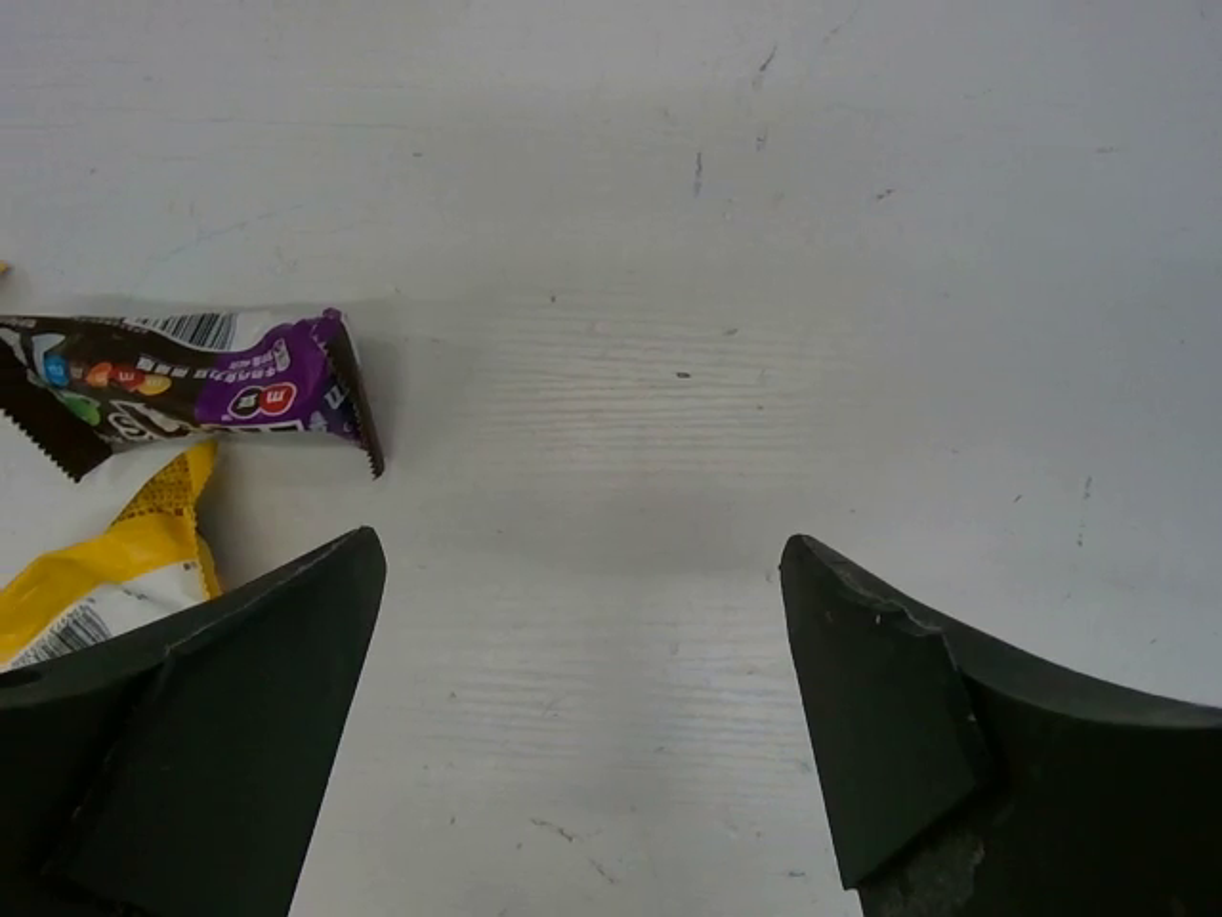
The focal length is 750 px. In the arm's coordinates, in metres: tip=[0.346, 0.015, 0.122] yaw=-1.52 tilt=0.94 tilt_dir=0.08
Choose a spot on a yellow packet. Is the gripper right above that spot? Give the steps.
Yellow packet: pixel (105, 574)
Going straight down, the gripper lands at: (604, 534)
Offset right in the picture ≈ -0.151 m
Offset up in the picture ≈ -0.013 m
Picture right, in the arm's axes = (cos(yaw), sin(yaw)) = (cos(-1.52), sin(-1.52)) = (0.051, -0.999)
Picture up, in the arm's axes = (-sin(yaw), cos(yaw)) = (0.999, 0.051)
Move = offset right × picture right + offset up × picture up = -0.151 × (0.051, -0.999) + (-0.013) × (0.999, 0.051) = (-0.021, 0.150) m
New position = tip + move = (0.346, 0.015) + (-0.021, 0.150) = (0.325, 0.165) m
Length of the move = √((-0.021)² + 0.150²) = 0.151 m
Lined up (within 0.02 m)? 0.151 ≥ 0.02, so no
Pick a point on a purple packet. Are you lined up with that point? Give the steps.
Purple packet: pixel (191, 373)
Going straight down, the gripper lands at: (604, 534)
Offset right in the picture ≈ -0.124 m
Offset up in the picture ≈ 0.048 m
Picture right, in the arm's axes = (cos(yaw), sin(yaw)) = (cos(-1.52), sin(-1.52)) = (0.051, -0.999)
Picture up, in the arm's axes = (-sin(yaw), cos(yaw)) = (0.999, 0.051)
Move = offset right × picture right + offset up × picture up = -0.124 × (0.051, -0.999) + 0.048 × (0.999, 0.051) = (0.042, 0.126) m
New position = tip + move = (0.346, 0.015) + (0.042, 0.126) = (0.388, 0.141) m
Length of the move = √(0.042² + 0.126²) = 0.133 m
Lined up (within 0.02 m)? 0.133 ≥ 0.02, so no
